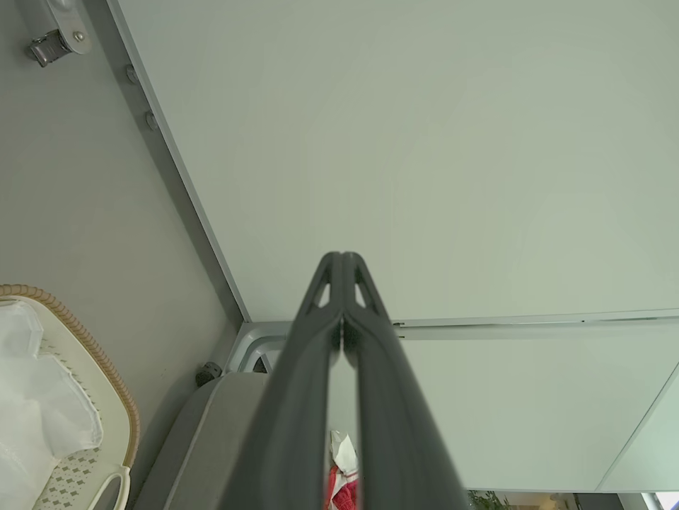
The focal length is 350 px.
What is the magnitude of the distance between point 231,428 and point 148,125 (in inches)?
24.97

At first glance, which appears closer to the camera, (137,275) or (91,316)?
(91,316)

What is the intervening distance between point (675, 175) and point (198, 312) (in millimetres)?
1017

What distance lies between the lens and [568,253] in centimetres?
72.5

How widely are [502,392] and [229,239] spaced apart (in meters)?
0.88

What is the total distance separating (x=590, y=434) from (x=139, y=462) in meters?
1.27

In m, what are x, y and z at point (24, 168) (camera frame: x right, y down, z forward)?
(-0.441, -0.120, 0.451)

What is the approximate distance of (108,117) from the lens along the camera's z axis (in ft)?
1.97

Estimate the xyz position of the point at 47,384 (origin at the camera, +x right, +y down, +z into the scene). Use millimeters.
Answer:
(-357, 159, 402)

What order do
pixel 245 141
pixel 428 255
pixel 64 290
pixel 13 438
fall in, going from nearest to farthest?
pixel 13 438 → pixel 64 290 → pixel 245 141 → pixel 428 255

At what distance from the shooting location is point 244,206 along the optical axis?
2.415ft

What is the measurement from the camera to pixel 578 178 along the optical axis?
0.62 meters

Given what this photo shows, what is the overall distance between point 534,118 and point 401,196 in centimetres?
26.1

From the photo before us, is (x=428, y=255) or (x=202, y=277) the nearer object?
(x=428, y=255)

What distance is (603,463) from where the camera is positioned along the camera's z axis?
3.915ft

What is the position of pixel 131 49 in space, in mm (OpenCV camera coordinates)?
(-366, -360, 571)

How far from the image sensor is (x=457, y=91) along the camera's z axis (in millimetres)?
563

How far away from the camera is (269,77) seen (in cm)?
57.8

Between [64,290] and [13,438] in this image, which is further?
[64,290]

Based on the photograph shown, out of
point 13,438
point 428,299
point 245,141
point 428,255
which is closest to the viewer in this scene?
point 13,438

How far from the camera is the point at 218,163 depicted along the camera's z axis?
2.234ft

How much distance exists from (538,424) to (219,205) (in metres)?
1.15

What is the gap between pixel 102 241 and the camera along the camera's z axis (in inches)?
22.74
